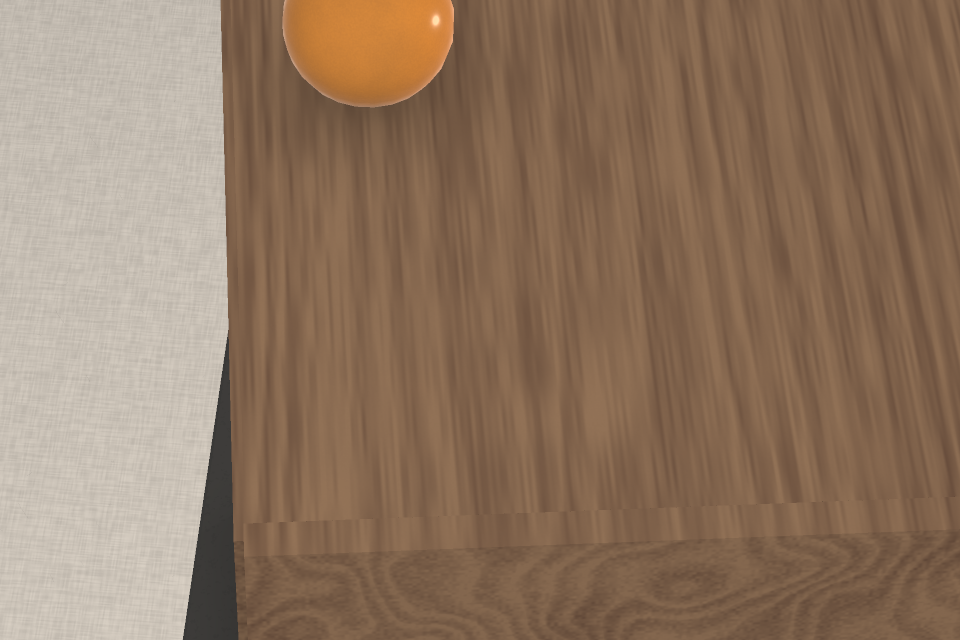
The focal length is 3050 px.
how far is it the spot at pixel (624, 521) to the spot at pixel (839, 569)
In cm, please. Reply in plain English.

8.2 cm

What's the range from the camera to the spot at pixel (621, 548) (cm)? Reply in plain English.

The depth is 107.1 cm.

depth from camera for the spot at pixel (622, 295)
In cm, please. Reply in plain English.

Roughly 113.7 cm.

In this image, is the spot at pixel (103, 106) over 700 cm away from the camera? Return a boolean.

False

